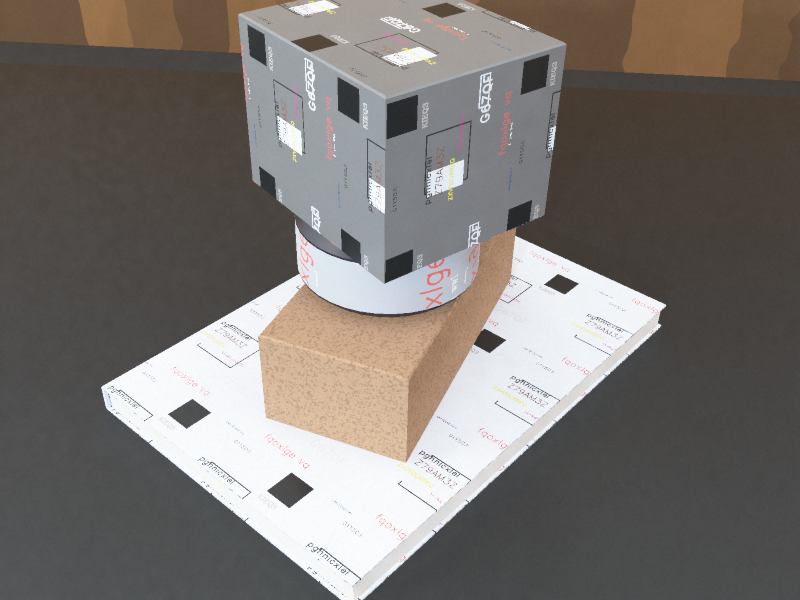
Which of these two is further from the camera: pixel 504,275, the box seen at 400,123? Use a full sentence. Of pixel 504,275 and the box seen at 400,123, the more distant from the viewpoint is pixel 504,275.
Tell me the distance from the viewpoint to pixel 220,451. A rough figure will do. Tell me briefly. The depth of pixel 220,451 is 41 centimetres.
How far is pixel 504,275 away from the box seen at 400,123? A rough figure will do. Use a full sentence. distance from pixel 504,275 to the box seen at 400,123 is roughly 19 centimetres
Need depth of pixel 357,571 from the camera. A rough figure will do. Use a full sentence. From the viewpoint of this photo, pixel 357,571 is 36 centimetres away.
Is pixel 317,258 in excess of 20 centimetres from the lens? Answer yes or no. Yes.
